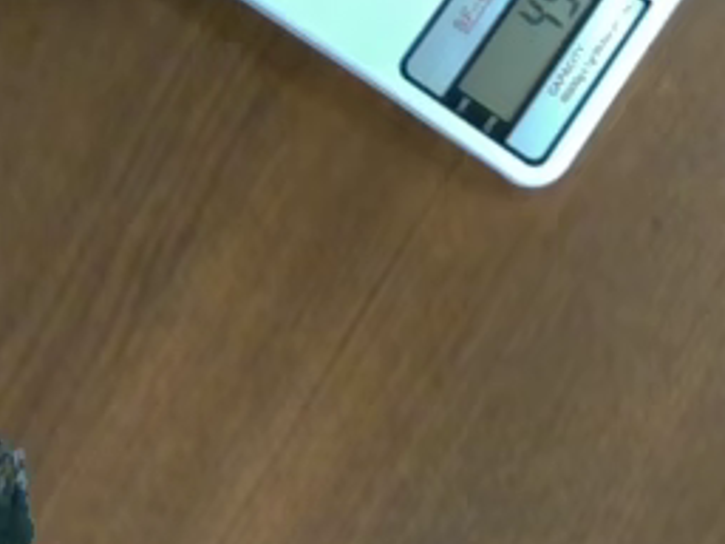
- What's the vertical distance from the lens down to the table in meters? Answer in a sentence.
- The camera is at 0.30 metres.
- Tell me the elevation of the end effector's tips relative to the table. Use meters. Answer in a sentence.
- The tips are 0.20 metres up.
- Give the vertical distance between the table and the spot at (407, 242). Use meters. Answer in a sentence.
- Its height is 0.00 metres.
